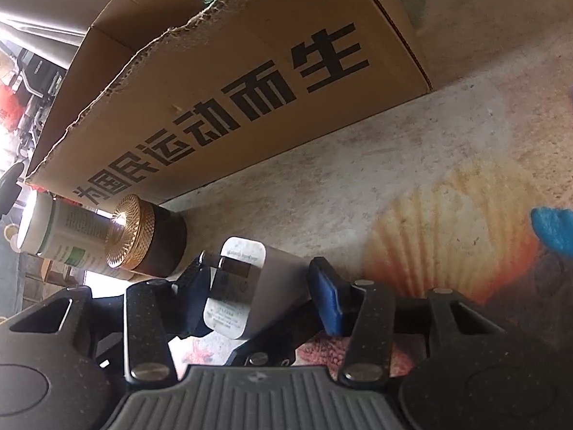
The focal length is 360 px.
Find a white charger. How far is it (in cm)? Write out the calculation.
Pixel: (258, 282)
Endpoints: (254, 240), (256, 334)
Size in the image = sqrt((256 - 254)**2 + (334 - 240)**2) = 94 px
True size ~ 3.7 cm
Distance from the camera = focal length * true size / size in the image = 360 * 3.7 / 94 = 14.2 cm
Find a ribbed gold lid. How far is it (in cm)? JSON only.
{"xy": [130, 231], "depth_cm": 25.1}
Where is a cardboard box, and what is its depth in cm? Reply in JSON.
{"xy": [307, 48], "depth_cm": 14.9}
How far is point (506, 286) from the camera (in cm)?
11.6
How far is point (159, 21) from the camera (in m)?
0.387
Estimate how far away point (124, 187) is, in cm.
28.6
